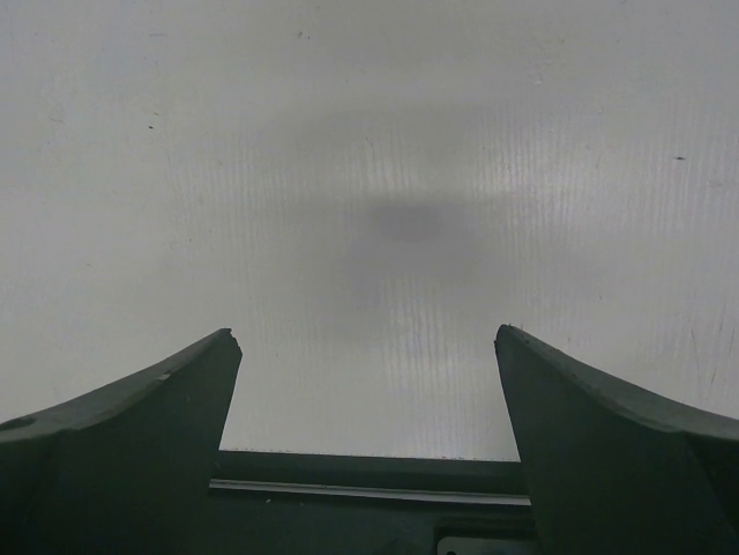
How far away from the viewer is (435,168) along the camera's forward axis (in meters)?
0.250

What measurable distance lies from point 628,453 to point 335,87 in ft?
0.756

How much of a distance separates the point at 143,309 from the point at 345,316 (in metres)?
0.137

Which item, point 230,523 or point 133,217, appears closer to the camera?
point 133,217

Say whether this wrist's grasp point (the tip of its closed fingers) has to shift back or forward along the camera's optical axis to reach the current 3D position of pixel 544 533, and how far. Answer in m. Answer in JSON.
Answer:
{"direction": "back", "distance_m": 0.039}

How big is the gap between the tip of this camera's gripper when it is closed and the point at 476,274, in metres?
0.129

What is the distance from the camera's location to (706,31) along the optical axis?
21.7 centimetres

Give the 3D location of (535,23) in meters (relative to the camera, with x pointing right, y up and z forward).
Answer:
(0.084, 0.132, 0.227)

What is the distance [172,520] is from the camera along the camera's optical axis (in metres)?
0.100

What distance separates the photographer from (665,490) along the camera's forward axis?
6.5 centimetres

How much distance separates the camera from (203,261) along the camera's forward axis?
11.19 inches

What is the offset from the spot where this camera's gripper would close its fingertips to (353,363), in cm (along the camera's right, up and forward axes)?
(-0.9, -3.3, 13.5)

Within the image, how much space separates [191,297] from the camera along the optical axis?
0.955ft

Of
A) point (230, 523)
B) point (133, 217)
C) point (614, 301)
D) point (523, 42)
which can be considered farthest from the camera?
point (230, 523)

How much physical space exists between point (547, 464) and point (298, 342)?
20.1 centimetres

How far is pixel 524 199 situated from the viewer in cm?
24.7

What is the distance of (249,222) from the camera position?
0.898 feet

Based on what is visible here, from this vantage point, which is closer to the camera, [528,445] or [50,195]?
[528,445]

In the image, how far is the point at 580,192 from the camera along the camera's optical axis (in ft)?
0.794

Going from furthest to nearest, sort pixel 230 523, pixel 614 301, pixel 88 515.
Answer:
pixel 230 523
pixel 614 301
pixel 88 515

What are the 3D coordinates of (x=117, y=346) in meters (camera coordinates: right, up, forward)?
(-0.175, -0.043, 0.308)

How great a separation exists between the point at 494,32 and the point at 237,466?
315 millimetres

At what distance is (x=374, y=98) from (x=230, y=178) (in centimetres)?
9.7

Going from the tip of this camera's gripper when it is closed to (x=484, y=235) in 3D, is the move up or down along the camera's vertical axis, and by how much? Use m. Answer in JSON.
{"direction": "up", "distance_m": 0.045}

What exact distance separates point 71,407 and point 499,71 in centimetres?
23.7

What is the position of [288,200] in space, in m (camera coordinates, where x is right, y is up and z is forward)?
(-0.049, 0.049, 0.267)

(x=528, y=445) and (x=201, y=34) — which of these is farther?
(x=201, y=34)
